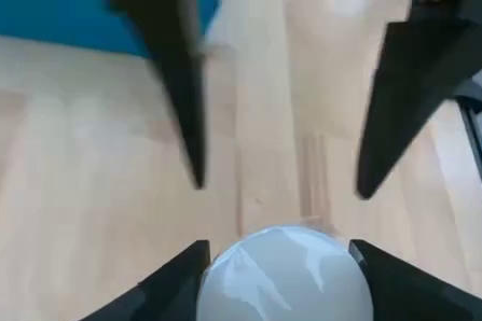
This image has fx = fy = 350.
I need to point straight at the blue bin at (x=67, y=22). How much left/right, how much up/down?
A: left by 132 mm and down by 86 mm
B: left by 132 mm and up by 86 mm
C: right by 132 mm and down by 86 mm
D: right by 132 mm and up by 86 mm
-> B: left by 132 mm and up by 86 mm
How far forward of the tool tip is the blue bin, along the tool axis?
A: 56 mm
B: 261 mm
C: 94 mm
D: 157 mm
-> D: 157 mm
